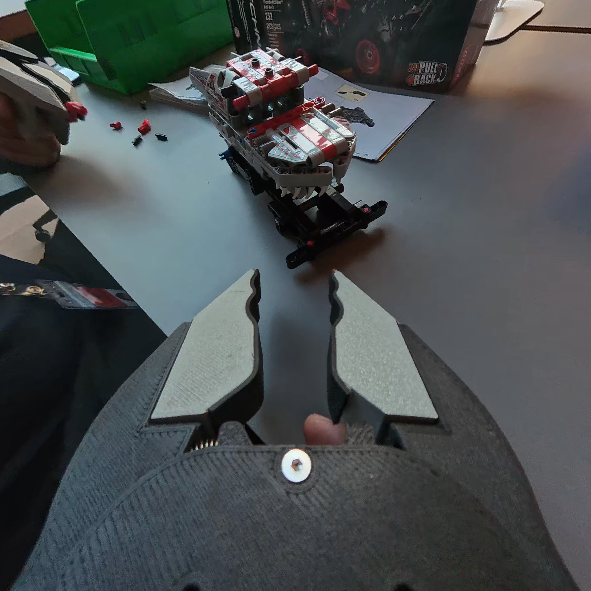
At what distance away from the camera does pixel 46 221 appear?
1.38m

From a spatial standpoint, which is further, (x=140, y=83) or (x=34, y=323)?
(x=140, y=83)

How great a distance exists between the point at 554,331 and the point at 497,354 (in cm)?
3.4

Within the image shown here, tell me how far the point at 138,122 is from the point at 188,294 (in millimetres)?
328

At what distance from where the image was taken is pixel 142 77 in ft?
1.32

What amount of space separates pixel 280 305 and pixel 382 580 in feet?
0.45

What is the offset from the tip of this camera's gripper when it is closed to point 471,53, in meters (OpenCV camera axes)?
(0.195, -0.253, 0.121)

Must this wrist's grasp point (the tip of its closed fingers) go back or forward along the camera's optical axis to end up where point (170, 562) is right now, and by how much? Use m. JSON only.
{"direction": "back", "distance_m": 0.114}

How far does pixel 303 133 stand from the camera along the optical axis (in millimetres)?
142

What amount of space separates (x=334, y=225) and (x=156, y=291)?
0.465 feet

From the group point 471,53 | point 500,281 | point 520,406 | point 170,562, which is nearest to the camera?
point 170,562

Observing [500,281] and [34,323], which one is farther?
[34,323]

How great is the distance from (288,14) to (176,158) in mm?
237

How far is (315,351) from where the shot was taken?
0.486 feet

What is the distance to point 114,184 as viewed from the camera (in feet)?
0.91

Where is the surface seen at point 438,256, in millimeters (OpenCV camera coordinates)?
(98, -27, 170)

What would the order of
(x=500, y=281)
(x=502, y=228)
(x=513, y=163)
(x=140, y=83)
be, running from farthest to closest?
(x=140, y=83), (x=513, y=163), (x=502, y=228), (x=500, y=281)

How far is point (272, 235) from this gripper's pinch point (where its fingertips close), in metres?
0.06

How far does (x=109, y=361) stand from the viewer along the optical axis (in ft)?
0.78

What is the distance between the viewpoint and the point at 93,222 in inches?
9.63

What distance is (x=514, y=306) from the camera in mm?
146

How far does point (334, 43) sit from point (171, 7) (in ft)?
0.94

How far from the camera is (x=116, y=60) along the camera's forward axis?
368 millimetres

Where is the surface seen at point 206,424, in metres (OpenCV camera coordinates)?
(-0.022, 0.032, 0.062)

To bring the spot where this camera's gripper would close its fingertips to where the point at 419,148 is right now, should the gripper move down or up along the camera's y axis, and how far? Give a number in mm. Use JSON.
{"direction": "up", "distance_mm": 125}

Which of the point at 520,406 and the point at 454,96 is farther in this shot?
the point at 454,96

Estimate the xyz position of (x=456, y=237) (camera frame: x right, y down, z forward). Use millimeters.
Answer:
(114, -41, 176)
